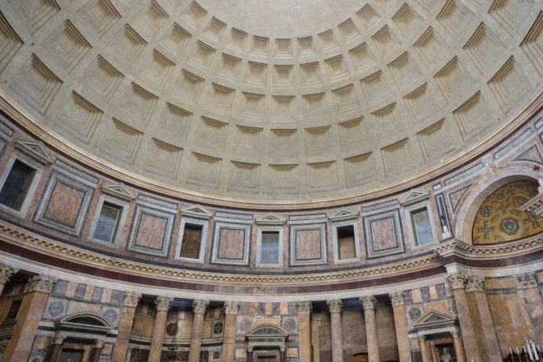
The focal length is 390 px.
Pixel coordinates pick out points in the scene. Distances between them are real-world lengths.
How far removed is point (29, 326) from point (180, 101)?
1451cm

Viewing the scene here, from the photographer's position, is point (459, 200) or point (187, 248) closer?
point (459, 200)

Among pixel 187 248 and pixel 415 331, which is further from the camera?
pixel 187 248

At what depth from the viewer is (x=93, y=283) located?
20492 mm

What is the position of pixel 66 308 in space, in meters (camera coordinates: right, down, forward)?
(-9.21, 5.71, 19.36)

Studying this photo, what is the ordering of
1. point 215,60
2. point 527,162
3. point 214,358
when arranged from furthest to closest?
point 215,60 > point 214,358 > point 527,162

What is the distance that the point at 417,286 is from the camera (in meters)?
20.3

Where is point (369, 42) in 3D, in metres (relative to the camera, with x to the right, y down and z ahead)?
(6.55, -9.20, 24.73)

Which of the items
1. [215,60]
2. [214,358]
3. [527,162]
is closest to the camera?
[527,162]

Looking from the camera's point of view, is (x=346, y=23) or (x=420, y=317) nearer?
(x=420, y=317)

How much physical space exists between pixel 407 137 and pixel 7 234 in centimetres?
2137

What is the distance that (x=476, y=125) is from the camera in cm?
2088

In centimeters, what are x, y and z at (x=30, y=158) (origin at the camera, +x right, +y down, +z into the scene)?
(-1134, -114, 1996)

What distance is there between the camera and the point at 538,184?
55.2ft

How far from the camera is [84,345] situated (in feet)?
63.3

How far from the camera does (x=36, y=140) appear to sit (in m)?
20.3

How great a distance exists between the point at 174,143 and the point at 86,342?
11.9m

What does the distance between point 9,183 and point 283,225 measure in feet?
47.3

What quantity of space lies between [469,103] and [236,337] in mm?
18562

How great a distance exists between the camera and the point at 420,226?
72.2ft

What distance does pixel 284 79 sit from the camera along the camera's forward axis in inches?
1078

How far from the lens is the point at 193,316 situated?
22.6m

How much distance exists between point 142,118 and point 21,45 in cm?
710
